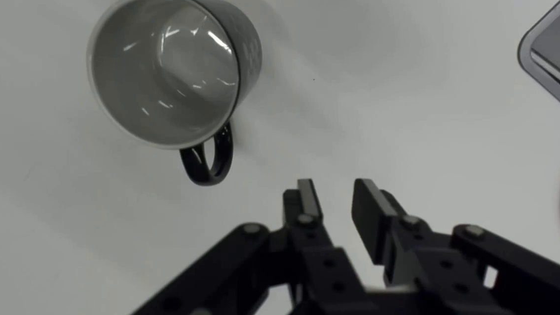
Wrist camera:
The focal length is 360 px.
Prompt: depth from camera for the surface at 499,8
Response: Approx. 9.8 inches

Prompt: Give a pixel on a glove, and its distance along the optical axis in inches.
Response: Glove not found

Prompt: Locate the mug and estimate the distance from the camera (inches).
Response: 174,70, 11.0 inches

